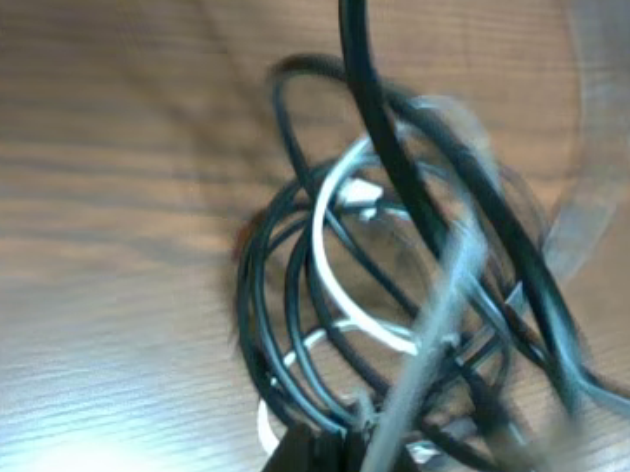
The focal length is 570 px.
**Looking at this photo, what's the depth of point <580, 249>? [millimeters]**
Maybe 331 mm.

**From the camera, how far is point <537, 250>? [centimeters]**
It's about 31.4 cm away.

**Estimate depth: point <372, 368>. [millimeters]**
267 mm, roughly.

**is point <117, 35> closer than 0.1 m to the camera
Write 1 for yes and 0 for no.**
0

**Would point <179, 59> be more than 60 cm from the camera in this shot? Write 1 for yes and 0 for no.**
0

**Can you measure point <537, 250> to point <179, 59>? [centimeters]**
Just about 21.3 cm.

